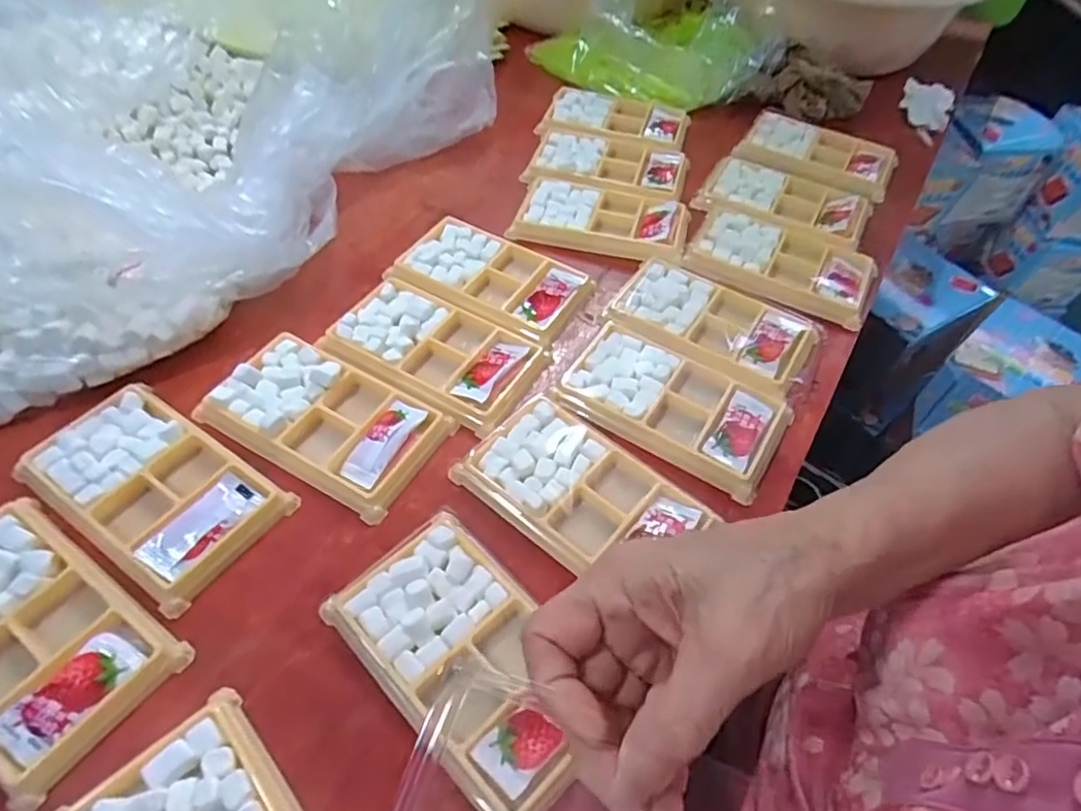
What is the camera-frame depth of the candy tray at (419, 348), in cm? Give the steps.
Edge pixels: (355, 305), (521, 399)
Actual size across the line of sight ≈ 12.5 cm
Apparent size = √((521 - 355)² + (399 - 305)²) = 191 px
Focal length ≈ 640 px
Distance from the camera = focal length · actual size / apparent size = 640 · 12.5 / 191 = 41.9 cm
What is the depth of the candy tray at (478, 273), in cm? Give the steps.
Edge pixels: (418, 240), (574, 315)
Actual size across the line of sight ≈ 12.6 cm
Apparent size = √((574 - 418)² + (315 - 240)²) = 173 px
Distance from the camera = focal length · actual size / apparent size = 640 · 12.6 / 173 = 46.6 cm
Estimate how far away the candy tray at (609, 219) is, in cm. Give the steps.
Edge pixels: (519, 207), (686, 236)
Actual size across the line of sight ≈ 13.7 cm
Apparent size = √((686 - 519)² + (236 - 207)²) = 169 px
Distance from the camera = focal length · actual size / apparent size = 640 · 13.7 / 169 = 51.9 cm
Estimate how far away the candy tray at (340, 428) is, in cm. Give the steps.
Edge pixels: (237, 365), (416, 474)
Actual size across the line of sight ≈ 12.4 cm
Apparent size = √((416 - 237)² + (474 - 365)²) = 210 px
Distance from the camera = focal length · actual size / apparent size = 640 · 12.4 / 210 = 37.8 cm
